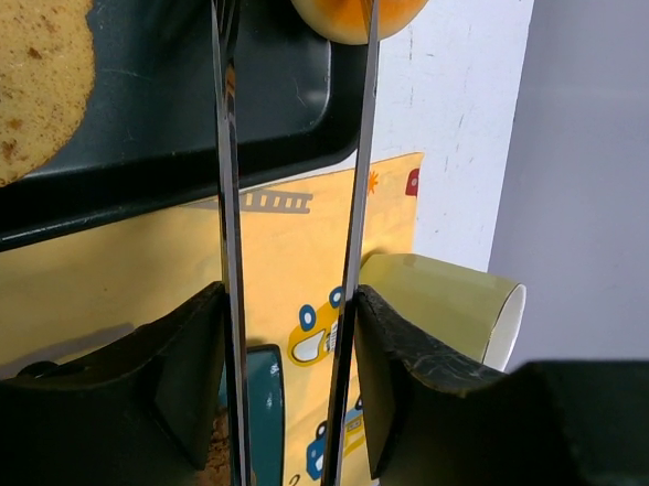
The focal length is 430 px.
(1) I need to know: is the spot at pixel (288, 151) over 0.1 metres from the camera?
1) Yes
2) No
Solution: 1) Yes
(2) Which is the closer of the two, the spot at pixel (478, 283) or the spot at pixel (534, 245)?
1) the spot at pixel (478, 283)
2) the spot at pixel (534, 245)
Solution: 1) the spot at pixel (478, 283)
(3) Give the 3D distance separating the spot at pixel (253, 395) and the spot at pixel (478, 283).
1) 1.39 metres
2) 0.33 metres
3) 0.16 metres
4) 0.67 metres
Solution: 3) 0.16 metres
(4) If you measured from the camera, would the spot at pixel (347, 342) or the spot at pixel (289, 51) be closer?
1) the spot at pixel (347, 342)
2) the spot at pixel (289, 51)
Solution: 1) the spot at pixel (347, 342)
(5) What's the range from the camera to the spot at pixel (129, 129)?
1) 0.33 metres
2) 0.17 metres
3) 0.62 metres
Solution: 2) 0.17 metres
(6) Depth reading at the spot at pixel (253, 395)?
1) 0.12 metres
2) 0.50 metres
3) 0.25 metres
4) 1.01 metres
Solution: 3) 0.25 metres
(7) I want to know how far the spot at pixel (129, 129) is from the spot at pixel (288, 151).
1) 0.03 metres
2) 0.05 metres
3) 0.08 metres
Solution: 3) 0.08 metres
